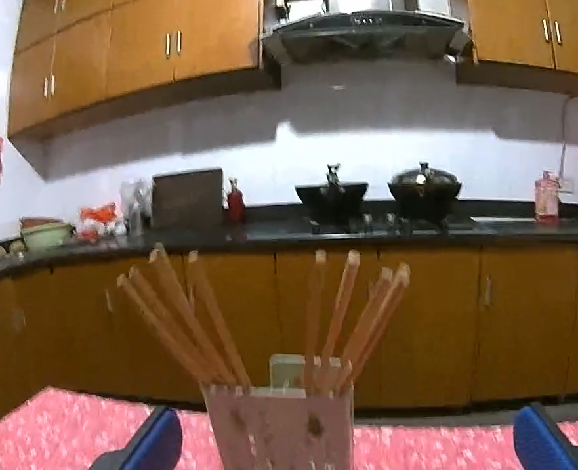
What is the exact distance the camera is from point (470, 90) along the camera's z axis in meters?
1.79

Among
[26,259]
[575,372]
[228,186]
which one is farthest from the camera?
[228,186]

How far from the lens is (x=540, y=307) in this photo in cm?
130.2

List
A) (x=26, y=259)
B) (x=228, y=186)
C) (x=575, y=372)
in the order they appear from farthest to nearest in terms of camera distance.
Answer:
(x=228, y=186), (x=26, y=259), (x=575, y=372)

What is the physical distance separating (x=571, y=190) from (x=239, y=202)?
1714mm

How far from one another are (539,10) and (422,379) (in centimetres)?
171.3

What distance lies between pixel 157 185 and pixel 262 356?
3.659ft

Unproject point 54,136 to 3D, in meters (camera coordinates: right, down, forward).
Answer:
(-1.524, -0.681, 2.249)

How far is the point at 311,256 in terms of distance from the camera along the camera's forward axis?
1452 mm

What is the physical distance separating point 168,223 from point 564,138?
212.0 centimetres

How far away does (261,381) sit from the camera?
61.34 inches

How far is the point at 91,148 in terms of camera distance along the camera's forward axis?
224.2cm

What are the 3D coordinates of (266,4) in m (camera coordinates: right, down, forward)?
(-0.142, -1.073, 1.653)

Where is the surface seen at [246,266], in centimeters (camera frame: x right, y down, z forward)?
(-16.0, 11.6, 150.5)

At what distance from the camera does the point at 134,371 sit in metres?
1.68

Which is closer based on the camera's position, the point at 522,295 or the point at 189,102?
the point at 522,295

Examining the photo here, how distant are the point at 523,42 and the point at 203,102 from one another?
1.59 m

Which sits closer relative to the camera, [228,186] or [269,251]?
[269,251]

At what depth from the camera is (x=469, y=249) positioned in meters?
1.34

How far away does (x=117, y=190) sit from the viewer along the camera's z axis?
222.0 centimetres

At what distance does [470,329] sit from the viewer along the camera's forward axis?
1.37 m

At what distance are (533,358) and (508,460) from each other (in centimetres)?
123.2

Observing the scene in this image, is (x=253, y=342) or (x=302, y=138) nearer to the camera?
(x=253, y=342)
